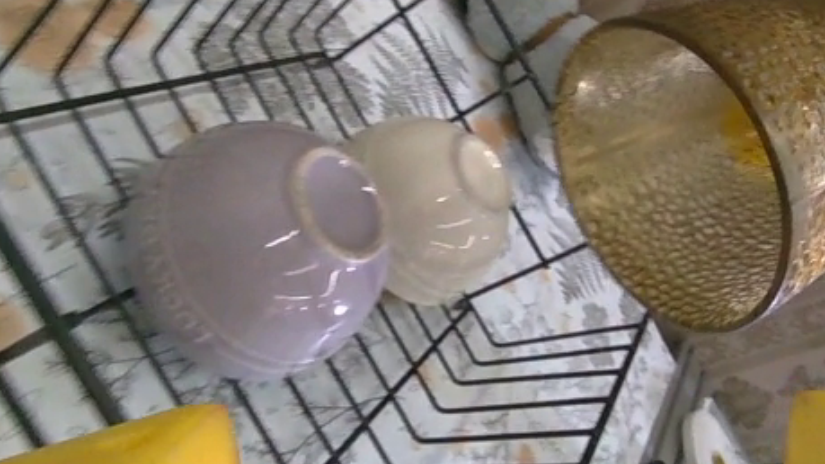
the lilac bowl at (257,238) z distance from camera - 26.3 cm.
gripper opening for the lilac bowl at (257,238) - 9.8 cm.
